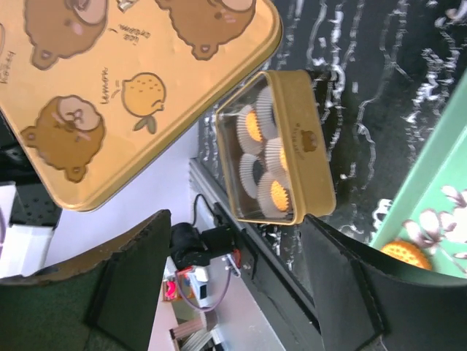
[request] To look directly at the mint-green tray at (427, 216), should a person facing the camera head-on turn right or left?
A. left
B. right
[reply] A.
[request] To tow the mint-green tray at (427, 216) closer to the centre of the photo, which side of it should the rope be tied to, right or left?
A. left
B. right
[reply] A.
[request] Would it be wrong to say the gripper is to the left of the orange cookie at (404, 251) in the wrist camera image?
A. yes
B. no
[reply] B.
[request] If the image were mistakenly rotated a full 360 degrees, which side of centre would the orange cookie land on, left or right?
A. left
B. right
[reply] B.
